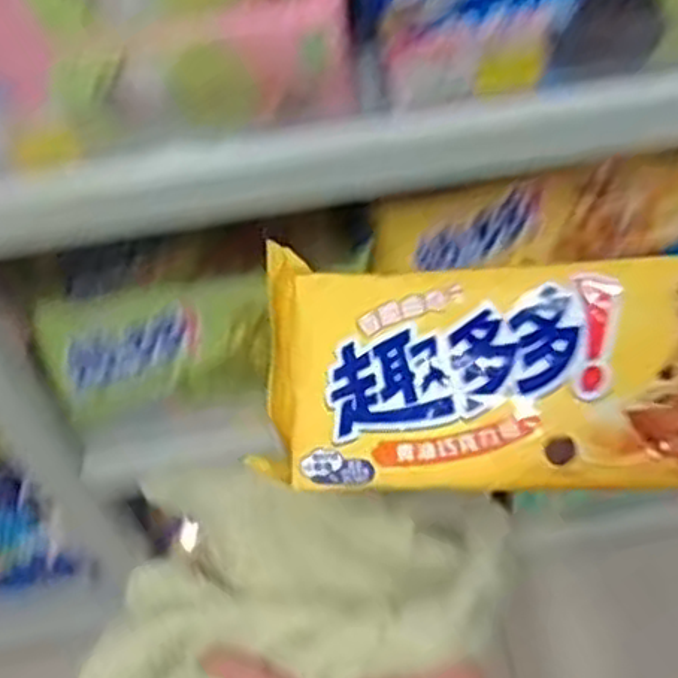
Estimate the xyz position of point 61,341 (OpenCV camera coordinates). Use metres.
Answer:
(-0.175, 0.004, 0.627)

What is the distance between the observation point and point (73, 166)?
0.473m

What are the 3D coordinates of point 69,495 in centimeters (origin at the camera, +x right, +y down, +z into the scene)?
(-18.1, 10.8, 65.2)

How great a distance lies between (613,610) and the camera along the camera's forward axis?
910 millimetres

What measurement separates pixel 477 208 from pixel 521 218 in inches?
1.18

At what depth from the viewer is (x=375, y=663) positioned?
0.331 meters

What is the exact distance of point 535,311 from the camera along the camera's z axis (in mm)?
289

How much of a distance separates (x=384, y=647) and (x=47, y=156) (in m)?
0.279

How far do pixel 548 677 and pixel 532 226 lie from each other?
1.692 ft

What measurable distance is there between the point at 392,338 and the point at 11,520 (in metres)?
0.627

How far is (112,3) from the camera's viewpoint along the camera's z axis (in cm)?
41.4

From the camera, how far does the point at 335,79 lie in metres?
0.453

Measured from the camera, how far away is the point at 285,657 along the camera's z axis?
0.336 metres

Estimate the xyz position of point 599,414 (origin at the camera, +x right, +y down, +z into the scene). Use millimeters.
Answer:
(78, 23, 279)

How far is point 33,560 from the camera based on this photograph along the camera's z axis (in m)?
0.850

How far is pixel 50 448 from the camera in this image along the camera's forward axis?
624 millimetres
